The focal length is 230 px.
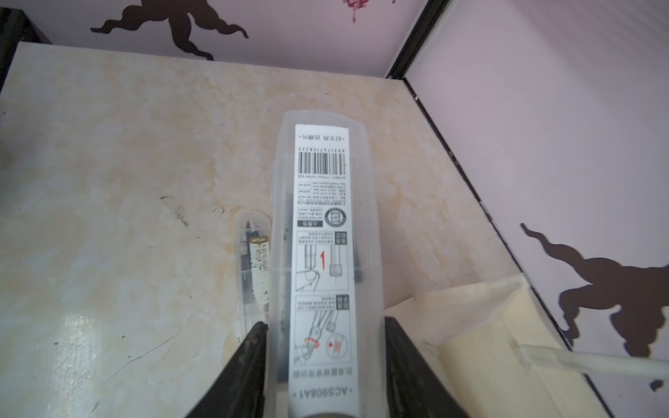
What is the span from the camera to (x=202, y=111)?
36.6cm

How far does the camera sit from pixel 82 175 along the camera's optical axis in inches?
10.65

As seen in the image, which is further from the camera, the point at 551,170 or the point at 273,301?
the point at 551,170

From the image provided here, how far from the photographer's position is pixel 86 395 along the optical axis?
194 mm

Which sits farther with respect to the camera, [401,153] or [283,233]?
[401,153]

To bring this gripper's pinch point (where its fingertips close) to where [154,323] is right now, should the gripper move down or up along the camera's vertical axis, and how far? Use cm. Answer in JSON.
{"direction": "down", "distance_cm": 6.1}

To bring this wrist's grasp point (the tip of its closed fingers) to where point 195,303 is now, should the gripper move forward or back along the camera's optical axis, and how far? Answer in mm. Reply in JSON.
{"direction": "forward", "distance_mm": 152}

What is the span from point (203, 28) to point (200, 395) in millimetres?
537

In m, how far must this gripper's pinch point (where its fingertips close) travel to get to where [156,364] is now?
0.218

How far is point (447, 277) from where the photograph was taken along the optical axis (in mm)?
363

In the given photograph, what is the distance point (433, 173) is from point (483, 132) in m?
0.142

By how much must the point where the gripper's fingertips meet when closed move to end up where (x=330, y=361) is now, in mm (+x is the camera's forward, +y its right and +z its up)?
(-14, 1, -1)

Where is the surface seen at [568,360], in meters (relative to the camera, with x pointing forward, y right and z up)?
(0.181, 0.188, -0.115)

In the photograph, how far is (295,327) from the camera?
0.083 meters

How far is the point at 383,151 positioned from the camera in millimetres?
455

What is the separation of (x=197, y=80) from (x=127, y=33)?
164mm

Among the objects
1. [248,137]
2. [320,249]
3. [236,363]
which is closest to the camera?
[236,363]

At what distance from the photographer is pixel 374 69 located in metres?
0.629

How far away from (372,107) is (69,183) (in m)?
0.494

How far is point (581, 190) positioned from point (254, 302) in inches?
20.33

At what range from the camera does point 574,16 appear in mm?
355

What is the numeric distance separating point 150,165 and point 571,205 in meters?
0.638

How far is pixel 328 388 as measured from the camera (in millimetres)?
78

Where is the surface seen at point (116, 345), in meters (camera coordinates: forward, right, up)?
(0.213, -0.191, -0.123)

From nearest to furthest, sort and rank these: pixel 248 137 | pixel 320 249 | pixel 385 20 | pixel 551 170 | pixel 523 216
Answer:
pixel 320 249, pixel 248 137, pixel 551 170, pixel 523 216, pixel 385 20

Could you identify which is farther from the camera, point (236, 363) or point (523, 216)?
point (523, 216)

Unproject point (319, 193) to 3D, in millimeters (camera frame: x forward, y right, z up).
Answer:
(100, -3, 3)
